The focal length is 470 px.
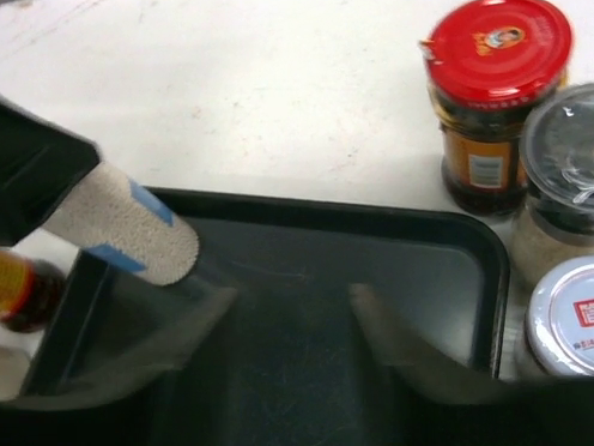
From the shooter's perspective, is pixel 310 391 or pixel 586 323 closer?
pixel 586 323

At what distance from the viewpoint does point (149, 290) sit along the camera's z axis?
0.396 m

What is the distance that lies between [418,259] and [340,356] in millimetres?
86

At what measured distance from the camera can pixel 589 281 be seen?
20.0cm

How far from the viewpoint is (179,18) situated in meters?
0.542

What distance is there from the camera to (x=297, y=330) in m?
0.338

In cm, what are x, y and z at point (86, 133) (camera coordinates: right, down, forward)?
(-22.6, -9.6, 51.2)

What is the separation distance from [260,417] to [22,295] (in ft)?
0.719

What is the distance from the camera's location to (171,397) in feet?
0.308

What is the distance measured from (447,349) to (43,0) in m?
0.775

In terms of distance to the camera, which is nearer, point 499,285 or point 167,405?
point 167,405

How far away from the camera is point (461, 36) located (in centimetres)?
22.8

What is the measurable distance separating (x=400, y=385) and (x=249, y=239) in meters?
0.300

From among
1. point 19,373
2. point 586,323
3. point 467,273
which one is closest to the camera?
point 586,323

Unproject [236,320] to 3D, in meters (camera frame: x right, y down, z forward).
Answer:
(-0.046, 0.074, 0.357)

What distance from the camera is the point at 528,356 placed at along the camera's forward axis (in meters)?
0.223

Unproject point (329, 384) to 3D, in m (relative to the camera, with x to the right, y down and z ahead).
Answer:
(0.022, 0.109, 0.314)

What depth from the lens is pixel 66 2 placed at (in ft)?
2.126

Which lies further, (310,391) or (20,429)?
(310,391)

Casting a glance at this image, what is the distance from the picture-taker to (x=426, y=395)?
2.76 inches

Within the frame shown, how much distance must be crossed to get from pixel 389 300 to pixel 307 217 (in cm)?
8.8

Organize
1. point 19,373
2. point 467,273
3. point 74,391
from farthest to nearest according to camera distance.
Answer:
point 19,373, point 467,273, point 74,391

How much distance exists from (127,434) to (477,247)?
278mm
